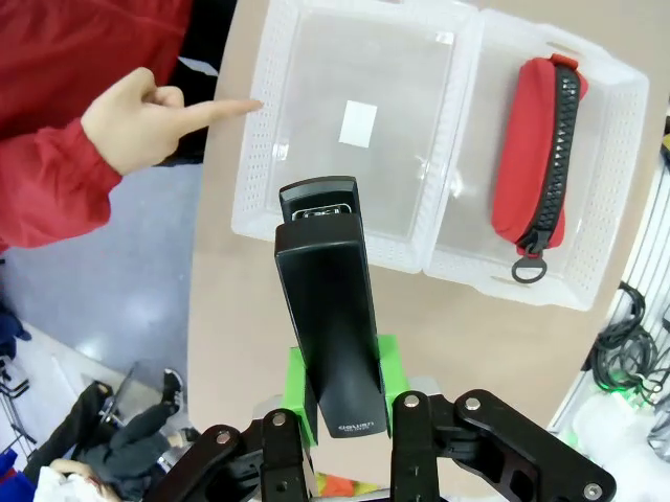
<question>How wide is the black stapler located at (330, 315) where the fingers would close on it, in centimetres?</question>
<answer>The span of the black stapler located at (330, 315) from edge to edge is 2.5 centimetres.</answer>
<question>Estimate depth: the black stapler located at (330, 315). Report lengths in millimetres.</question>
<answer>From where the picture was taken, the black stapler located at (330, 315) is about 118 millimetres away.</answer>
